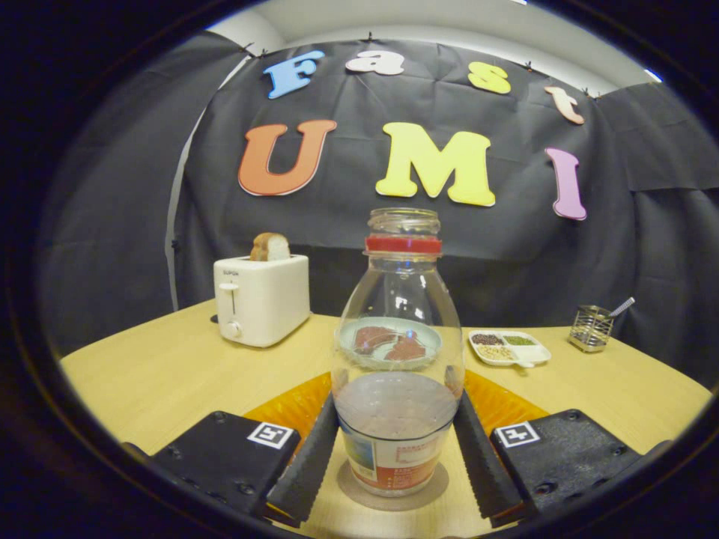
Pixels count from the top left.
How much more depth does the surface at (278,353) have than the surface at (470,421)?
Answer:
11.8 inches
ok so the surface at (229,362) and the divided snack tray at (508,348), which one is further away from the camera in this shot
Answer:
The divided snack tray at (508,348)
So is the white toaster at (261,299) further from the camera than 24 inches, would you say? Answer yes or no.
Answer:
No
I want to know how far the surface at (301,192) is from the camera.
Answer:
25.4 inches
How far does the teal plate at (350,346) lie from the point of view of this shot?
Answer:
3.6 inches
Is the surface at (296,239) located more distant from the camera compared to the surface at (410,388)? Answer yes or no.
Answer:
Yes
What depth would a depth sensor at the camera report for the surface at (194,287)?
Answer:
28.1 inches
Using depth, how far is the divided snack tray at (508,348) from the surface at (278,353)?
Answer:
16.3 inches
